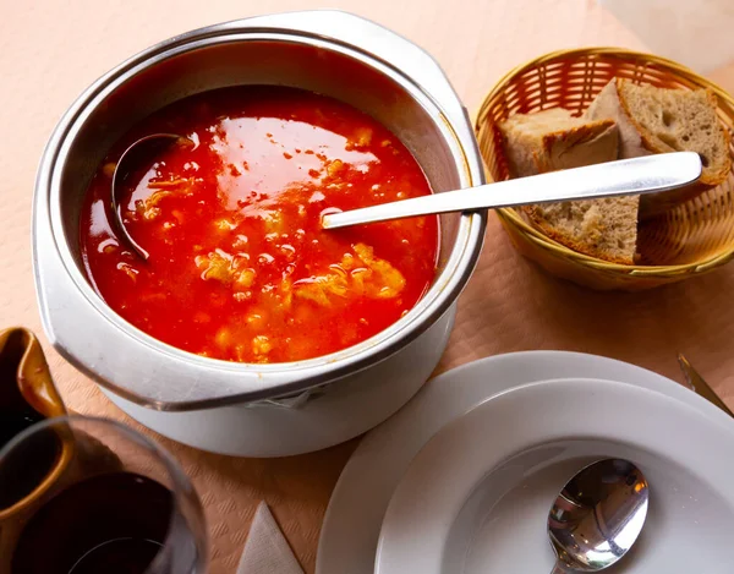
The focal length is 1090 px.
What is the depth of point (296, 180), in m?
0.587
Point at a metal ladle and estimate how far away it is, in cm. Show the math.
Position in the image: (474, 197)
Opposite edges: (111, 192), (699, 173)
Apparent span = sqrt((699 - 111)**2 + (192 - 173)**2) = 588 px
Physical span ~ 28.0 cm
Depth = focal length * physical span / apparent span = 1090 * 28.0 / 588 = 51.9 cm
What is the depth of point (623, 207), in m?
0.611
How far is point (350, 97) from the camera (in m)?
0.607
